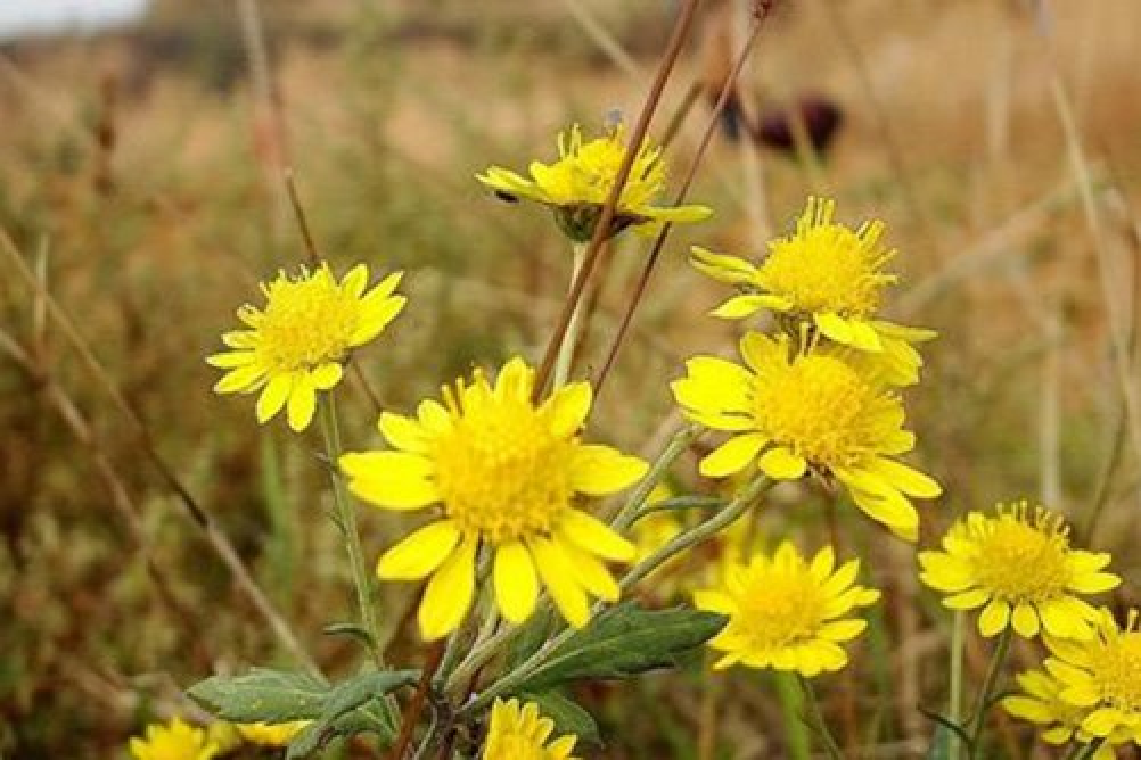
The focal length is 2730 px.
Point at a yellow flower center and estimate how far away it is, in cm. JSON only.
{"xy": [504, 469], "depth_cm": 33.3}
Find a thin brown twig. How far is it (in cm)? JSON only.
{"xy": [682, 196], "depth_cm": 41.5}
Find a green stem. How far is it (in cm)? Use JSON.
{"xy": [349, 526], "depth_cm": 36.2}
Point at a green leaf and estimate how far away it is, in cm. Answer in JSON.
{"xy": [625, 645], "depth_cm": 35.6}
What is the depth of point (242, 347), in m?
0.383
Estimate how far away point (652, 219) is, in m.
0.378
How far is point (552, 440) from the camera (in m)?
0.340
